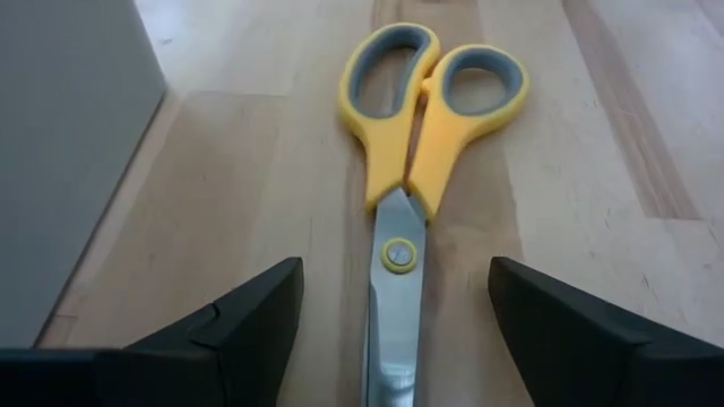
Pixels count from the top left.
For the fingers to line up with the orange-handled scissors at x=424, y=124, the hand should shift 11 mm to the right.
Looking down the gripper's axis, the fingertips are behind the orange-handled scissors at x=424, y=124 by 34 mm.
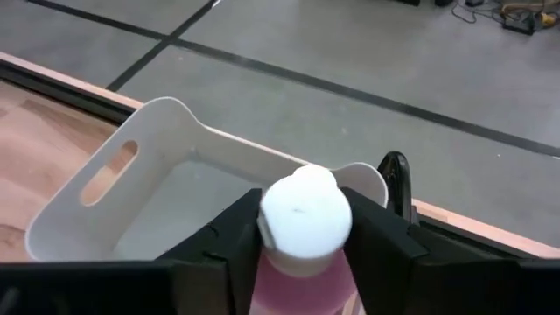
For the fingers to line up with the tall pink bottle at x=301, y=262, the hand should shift 4 mm to the left.
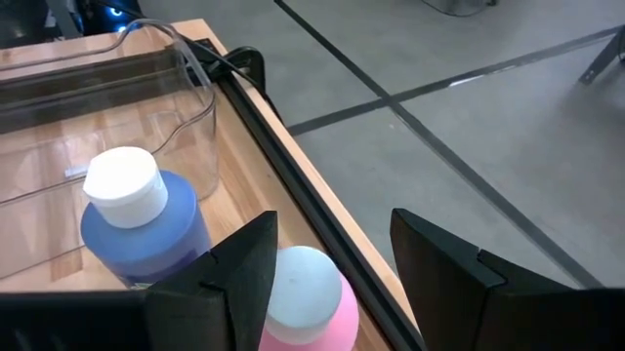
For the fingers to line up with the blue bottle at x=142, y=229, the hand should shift 82 mm to the left.
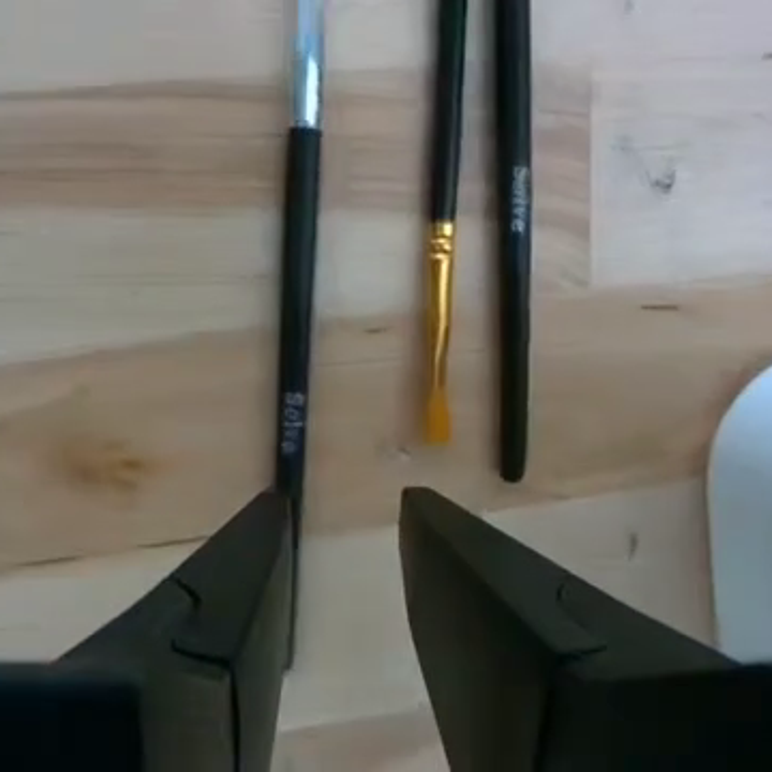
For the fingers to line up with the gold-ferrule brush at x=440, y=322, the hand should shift 19 mm to the right.
